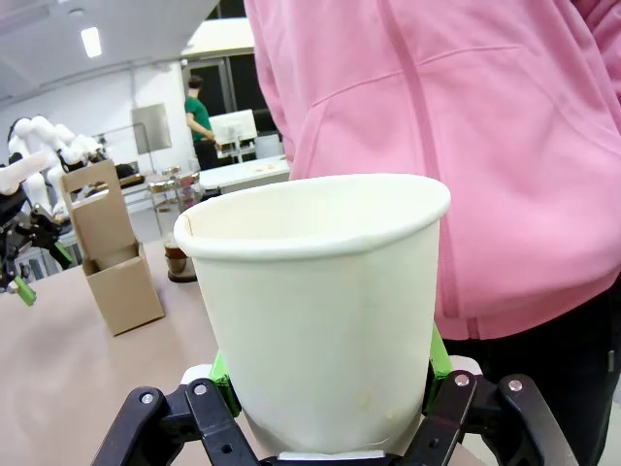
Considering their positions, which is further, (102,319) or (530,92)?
(102,319)

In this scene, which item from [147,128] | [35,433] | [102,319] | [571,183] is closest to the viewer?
[571,183]

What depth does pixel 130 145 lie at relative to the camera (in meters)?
5.397

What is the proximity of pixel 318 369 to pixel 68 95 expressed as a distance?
21.911ft

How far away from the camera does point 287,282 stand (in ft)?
0.258

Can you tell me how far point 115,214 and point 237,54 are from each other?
20.607ft

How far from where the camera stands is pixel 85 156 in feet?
5.762

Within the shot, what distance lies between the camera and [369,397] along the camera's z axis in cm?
9.3

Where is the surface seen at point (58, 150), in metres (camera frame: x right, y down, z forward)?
(-1.606, -0.570, 1.797)

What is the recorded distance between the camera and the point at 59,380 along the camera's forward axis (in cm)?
33.1

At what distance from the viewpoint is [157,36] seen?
3.979 metres

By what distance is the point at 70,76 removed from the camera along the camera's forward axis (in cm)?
444.8

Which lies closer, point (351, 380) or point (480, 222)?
point (351, 380)

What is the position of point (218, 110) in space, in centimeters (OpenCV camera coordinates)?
(-163.0, -230.8, 584.4)

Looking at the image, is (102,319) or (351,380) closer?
(351,380)

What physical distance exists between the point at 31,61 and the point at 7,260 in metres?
4.782

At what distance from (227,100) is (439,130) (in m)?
6.314

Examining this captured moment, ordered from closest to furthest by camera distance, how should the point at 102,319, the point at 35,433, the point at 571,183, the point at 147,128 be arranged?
1. the point at 571,183
2. the point at 35,433
3. the point at 102,319
4. the point at 147,128

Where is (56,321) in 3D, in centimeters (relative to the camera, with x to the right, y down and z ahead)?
(-42.7, 13.7, 47.4)

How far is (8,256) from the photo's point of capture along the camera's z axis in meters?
0.317

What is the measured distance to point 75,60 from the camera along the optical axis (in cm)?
380.4

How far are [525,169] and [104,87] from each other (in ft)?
21.364

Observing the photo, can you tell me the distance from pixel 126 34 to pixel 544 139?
192.04 inches
